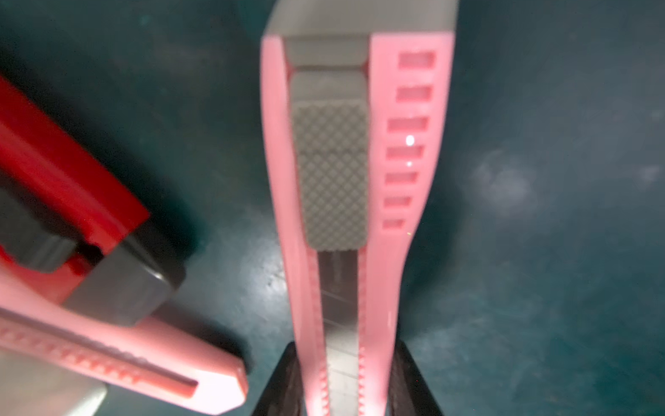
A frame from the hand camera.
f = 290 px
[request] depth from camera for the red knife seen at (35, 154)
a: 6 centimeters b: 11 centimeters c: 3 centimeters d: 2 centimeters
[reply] a
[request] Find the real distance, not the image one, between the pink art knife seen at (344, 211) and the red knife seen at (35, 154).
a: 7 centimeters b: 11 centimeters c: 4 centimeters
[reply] a
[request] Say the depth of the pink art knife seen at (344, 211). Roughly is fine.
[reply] 6 centimeters
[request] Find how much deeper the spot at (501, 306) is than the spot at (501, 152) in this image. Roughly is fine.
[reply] 2 centimeters
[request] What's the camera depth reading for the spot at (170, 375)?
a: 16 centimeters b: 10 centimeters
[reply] b
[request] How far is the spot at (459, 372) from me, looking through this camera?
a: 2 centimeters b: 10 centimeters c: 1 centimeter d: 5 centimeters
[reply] b
